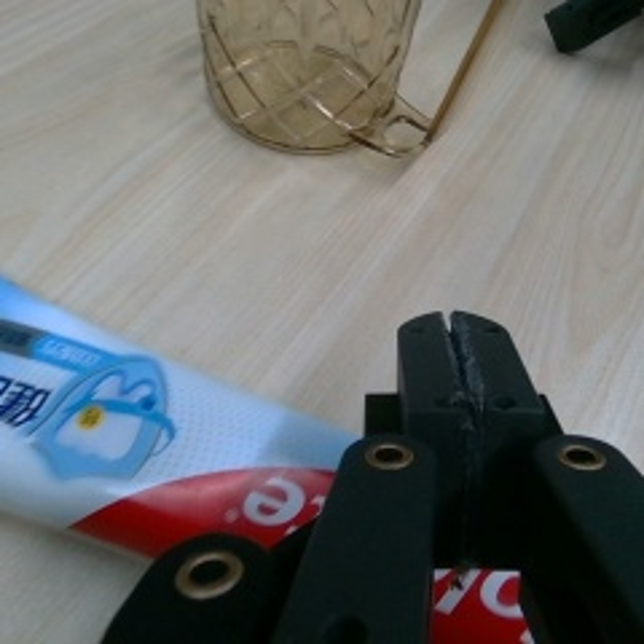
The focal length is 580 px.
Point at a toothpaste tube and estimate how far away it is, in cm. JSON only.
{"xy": [55, 403], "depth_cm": 12.5}
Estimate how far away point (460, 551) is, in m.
0.080
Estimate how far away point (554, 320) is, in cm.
19.4
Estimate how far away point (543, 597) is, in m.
0.070
